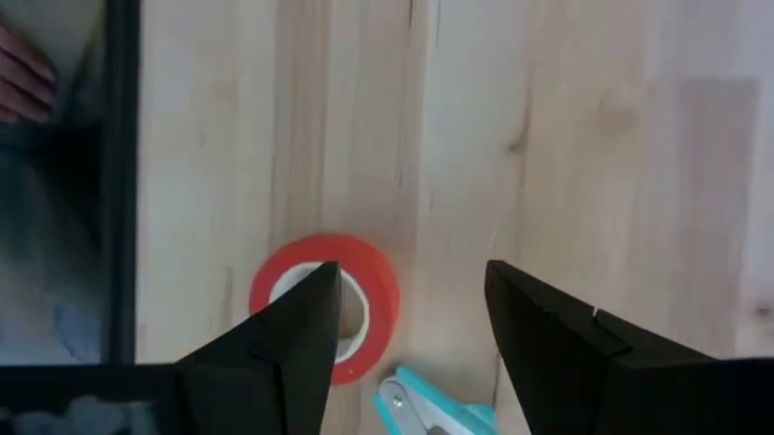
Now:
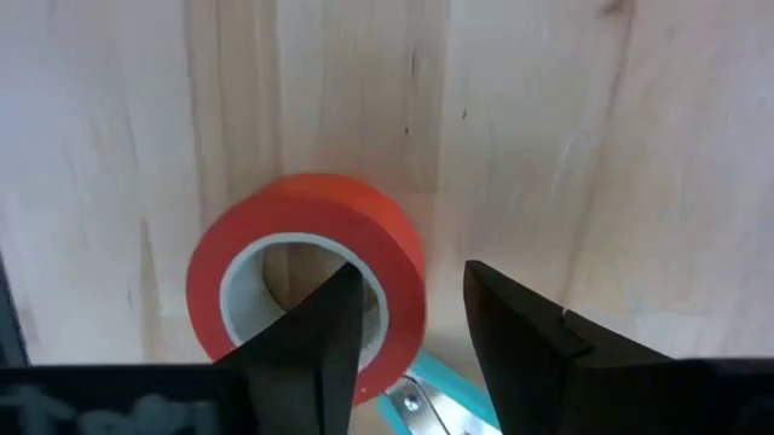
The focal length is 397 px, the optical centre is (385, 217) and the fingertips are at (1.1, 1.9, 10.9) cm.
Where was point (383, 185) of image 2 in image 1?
[380, 247]
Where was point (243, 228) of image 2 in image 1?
[290, 258]
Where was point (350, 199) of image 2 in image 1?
[360, 248]
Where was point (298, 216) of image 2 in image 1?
[324, 252]
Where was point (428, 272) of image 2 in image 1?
[404, 305]
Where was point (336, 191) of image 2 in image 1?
[353, 242]
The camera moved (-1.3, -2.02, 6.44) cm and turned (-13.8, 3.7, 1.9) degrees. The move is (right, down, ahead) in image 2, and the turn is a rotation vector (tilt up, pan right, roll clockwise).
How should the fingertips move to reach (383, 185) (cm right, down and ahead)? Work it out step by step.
Match in image 1: (380, 247)
Lens distortion: small
Without the rotation = (380, 247) rotated by (13.8, -3.7, -1.9) degrees = (353, 151)
Parallax in y = 151 - 185 = -34 px
Pixels from centre = 151 - 217 = -66 px
Depth = (focal length · move down - pixels from centre · move ahead) / parallax = (397 · (-2.02) - (-66) · 6.44) / (-34) = (-801.94 - (-425.04)) / (-34) = -376.9 / (-34) = 11.1 cm
Right of the camera = (x - centre x) · depth / focal length = (383 - 385) · 11.1 / 397 = -0.1 cm
Down from the camera = (y - centre y) · depth / focal length = (185 - 217) · 11.1 / 397 = -0.9 cm
Offset = (right, down, depth) - fingertips = (-0.1, -0.9, 11.1) - (1.1, 1.9, 10.9) = (-1.2, -2.8, 0.2) cm
Is that point where the fingertips would close? no
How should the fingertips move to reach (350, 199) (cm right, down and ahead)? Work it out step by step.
Match in image 1: (360, 248)
Lens distortion: small
Without the rotation = (360, 248) rotated by (13.8, -3.7, -1.9) degrees = (333, 153)
Parallax in y = 153 - 199 = -46 px
Pixels from centre = 153 - 217 = -64 px
Depth = (focal length · move down - pixels from centre · move ahead) / parallax = (397 · (-2.02) - (-64) · 6.44) / (-46) = (-801.94 - (-412.16)) / (-46) = -389.78 / (-46) = 8.5 cm
Right of the camera = (x - centre x) · depth / focal length = (350 - 385) · 8.5 / 397 = -0.7 cm
Down from the camera = (y - centre y) · depth / focal length = (199 - 217) · 8.5 / 397 = -0.4 cm
Offset = (right, down, depth) - fingertips = (-0.7, -0.4, 8.5) - (1.1, 1.9, 10.9) = (-1.8, -2.3, -2.4) cm
Is that point where the fingertips would close? no
